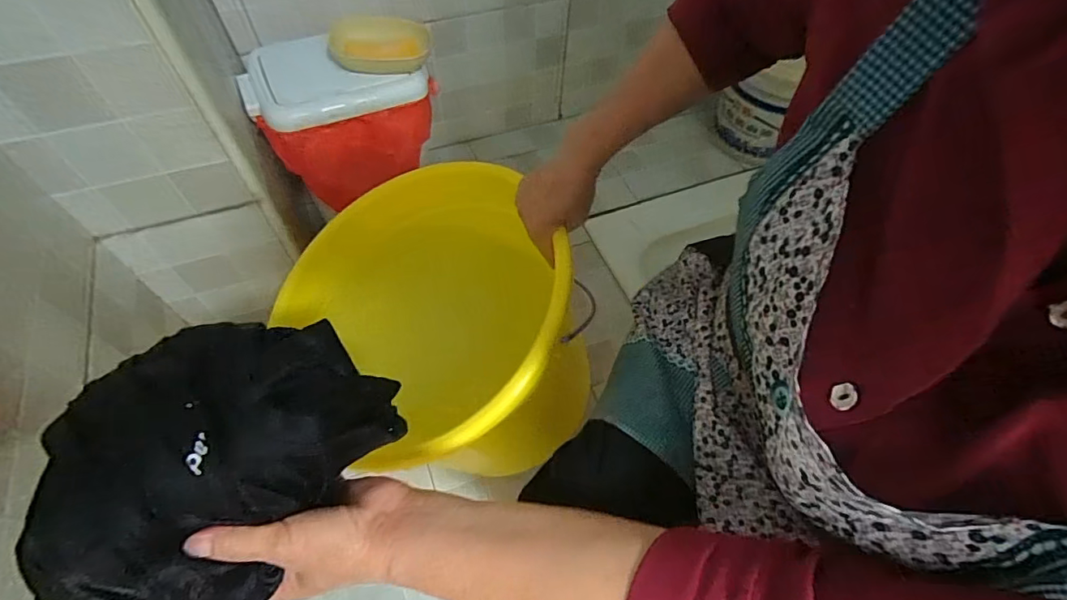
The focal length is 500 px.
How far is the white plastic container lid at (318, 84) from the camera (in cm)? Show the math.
Edges: (246, 111), (428, 71)
Real size ≈ 28.8 cm
Size in the image = √((428 − 246)² + (111 − 71)²) = 186 px
Depth = focal length × real size ÷ size in the image = 500 × 28.8 ÷ 186 = 77.4 cm
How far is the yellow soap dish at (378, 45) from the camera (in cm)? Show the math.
Edges: (327, 43), (430, 47)
Real size ≈ 15.8 cm
Size in the image = √((430 − 327)² + (47 − 43)²) = 103 px
Depth = focal length × real size ÷ size in the image = 500 × 15.8 ÷ 103 = 76.7 cm
